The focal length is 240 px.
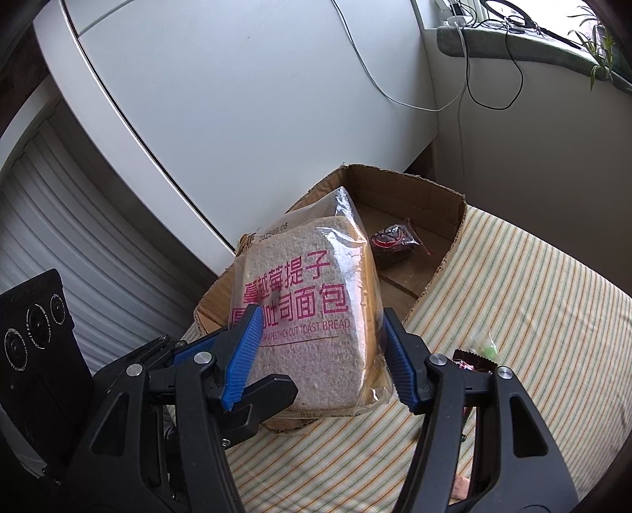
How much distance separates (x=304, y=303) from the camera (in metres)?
0.109

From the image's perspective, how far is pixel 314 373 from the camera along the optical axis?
9.6cm

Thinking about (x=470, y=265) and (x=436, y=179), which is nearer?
(x=470, y=265)

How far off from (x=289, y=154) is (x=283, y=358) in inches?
11.03

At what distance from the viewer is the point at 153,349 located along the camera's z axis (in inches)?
4.97

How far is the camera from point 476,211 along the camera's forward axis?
0.245 meters

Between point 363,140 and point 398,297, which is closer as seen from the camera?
point 398,297

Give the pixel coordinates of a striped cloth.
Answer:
(533, 300)

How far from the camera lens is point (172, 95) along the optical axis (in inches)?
7.14

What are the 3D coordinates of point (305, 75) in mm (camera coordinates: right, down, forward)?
(-16, -239, 273)

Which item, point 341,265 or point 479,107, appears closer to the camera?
point 341,265

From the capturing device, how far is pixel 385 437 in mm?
148

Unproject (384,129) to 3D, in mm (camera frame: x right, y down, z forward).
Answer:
(130, -234, 421)

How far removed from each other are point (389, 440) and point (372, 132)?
455 millimetres

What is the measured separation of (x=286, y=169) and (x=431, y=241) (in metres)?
0.211

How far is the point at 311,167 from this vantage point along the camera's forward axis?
35.1 centimetres

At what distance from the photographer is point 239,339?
87 mm

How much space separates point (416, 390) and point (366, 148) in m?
0.422
